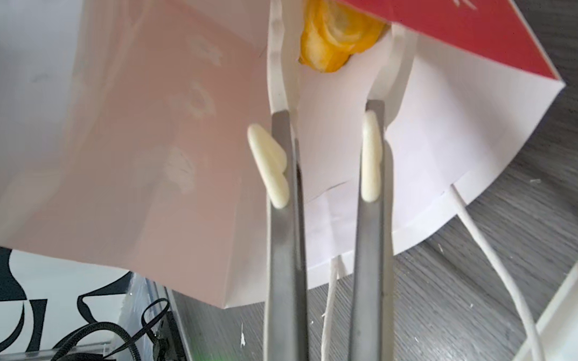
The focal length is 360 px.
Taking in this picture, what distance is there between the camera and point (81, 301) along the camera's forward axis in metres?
0.711

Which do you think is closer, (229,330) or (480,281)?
(480,281)

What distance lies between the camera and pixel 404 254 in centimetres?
20.6

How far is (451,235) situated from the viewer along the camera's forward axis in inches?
7.16

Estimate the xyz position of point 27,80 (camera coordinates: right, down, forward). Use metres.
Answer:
(-0.090, -0.033, 0.138)

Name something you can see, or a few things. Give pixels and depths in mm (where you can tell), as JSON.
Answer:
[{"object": "paper bag", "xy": [171, 82]}, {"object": "croissant", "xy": [339, 35], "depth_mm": 216}]

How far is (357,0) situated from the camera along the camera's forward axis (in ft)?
0.267

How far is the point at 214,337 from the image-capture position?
40.5cm

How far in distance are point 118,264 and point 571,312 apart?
207 millimetres

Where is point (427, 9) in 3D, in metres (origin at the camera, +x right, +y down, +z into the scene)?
(0.036, -0.042, 0.092)

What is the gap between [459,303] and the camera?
17.4 cm

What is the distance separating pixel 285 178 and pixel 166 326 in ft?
1.540

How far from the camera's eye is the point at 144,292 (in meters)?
0.634

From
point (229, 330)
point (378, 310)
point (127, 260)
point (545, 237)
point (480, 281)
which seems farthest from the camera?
point (229, 330)

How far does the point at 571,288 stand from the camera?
0.127 m

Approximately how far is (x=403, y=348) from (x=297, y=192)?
147 mm

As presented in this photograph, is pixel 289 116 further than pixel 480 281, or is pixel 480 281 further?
pixel 480 281

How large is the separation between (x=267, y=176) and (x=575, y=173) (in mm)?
131
